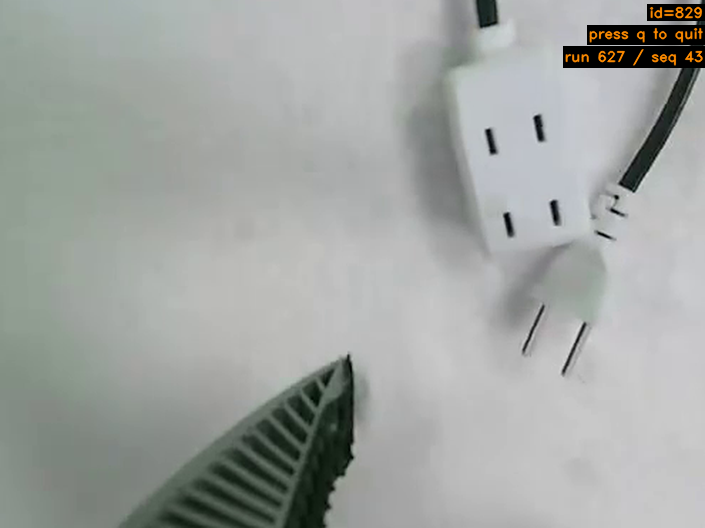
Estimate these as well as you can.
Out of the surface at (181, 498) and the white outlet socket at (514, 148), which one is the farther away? The white outlet socket at (514, 148), by depth.
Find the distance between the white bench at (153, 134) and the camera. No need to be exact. I'd estimate 0.20 m.
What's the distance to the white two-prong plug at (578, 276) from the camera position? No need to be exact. It's 0.20 m away.
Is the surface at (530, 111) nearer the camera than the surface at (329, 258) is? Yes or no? Yes
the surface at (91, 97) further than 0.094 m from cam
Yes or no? Yes
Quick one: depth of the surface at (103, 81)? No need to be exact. Approximately 0.20 m.
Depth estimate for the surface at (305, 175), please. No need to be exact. 0.20 m, roughly.
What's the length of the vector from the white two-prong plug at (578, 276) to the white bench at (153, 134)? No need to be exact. About 0.14 m apart.
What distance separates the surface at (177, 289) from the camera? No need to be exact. It's roughly 0.22 m from the lens.
